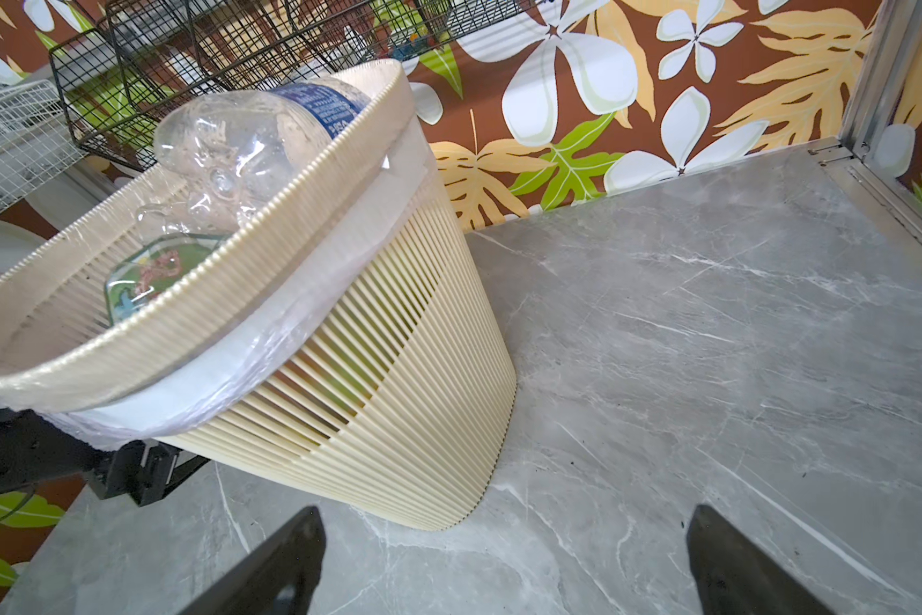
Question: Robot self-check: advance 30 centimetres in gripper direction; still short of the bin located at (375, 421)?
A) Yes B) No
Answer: B) No

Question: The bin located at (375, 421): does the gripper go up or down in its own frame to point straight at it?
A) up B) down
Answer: B) down

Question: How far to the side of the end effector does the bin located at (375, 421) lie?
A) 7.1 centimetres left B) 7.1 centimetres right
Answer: A) 7.1 centimetres left

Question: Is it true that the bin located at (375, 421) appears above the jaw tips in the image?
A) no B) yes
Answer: B) yes

